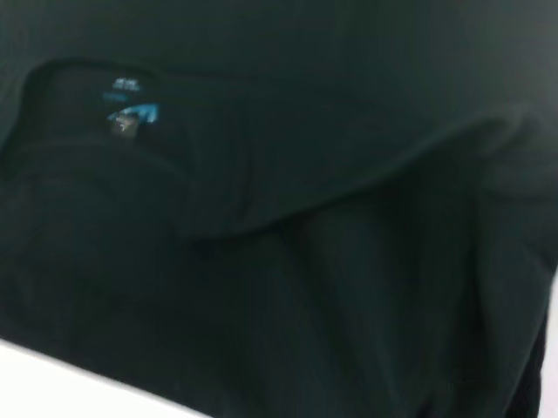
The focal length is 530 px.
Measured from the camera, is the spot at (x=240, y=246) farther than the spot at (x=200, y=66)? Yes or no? No.
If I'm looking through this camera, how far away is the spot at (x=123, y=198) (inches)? Roughly 12.5 inches.
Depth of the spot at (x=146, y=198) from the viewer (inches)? Roughly 12.3 inches.
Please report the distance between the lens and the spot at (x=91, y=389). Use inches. Roughly 10.9 inches.
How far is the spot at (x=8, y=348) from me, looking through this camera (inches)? Roughly 11.9 inches.
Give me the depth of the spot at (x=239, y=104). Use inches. Roughly 12.6 inches.
